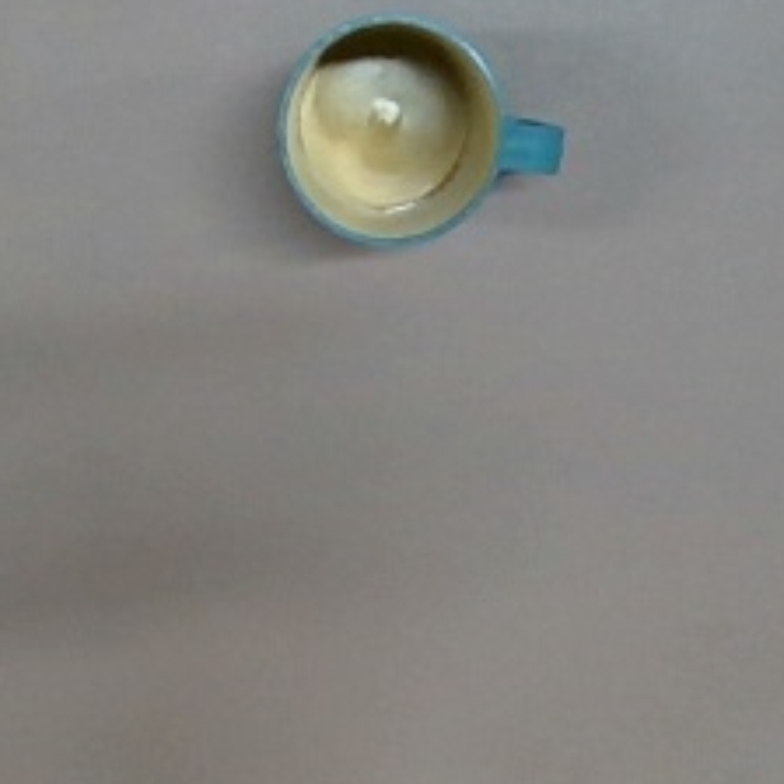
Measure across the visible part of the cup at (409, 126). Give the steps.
True size ≈ 9.3 cm
Endpoints: (353, 23), (460, 220)
Size in the image = sqrt((460 - 353)^2 + (220 - 23)^2) = 224 px
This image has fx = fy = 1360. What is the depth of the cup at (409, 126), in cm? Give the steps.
Depth = focal length * true size / size in the image = 1360 * 9.3 / 224 = 56.5 cm
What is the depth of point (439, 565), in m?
0.633
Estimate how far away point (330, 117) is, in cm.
57.0
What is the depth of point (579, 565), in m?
0.631
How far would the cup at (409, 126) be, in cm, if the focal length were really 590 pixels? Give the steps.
Depth = focal length * true size / size in the image = 590 * 9.3 / 224 = 24.5 cm
